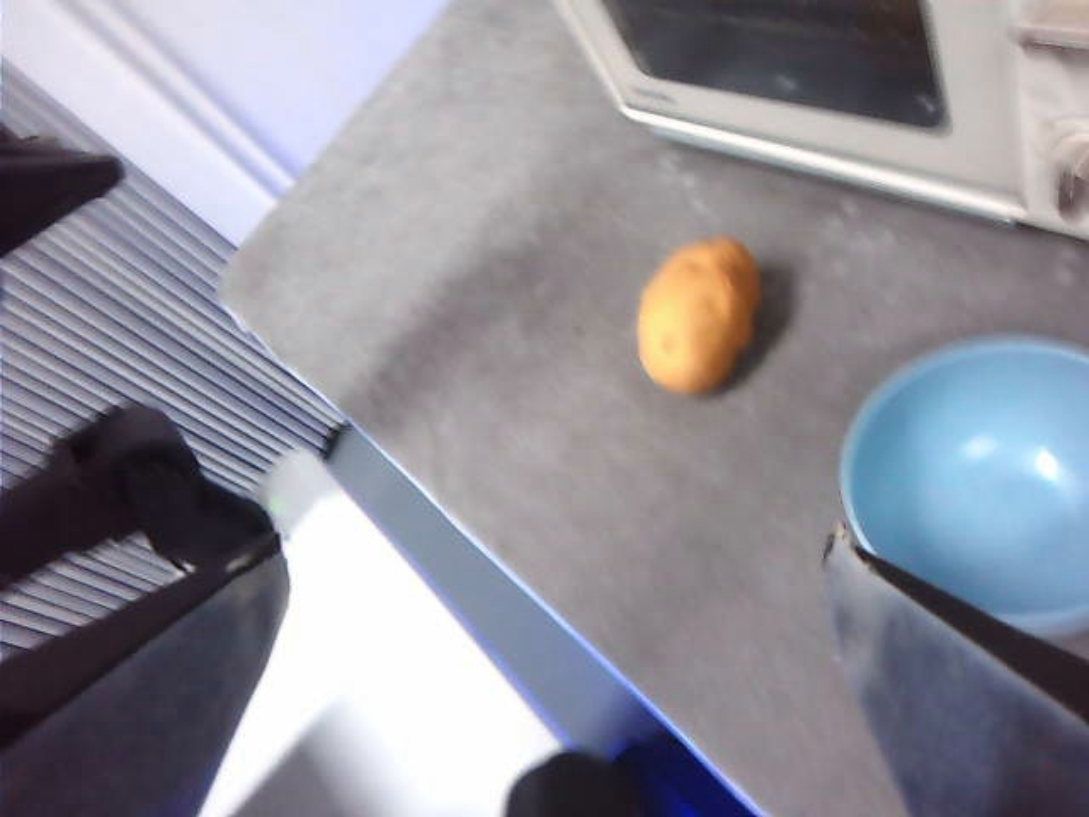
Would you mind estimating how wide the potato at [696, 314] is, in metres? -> 0.068 m
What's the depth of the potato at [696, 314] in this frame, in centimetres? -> 42.5 cm
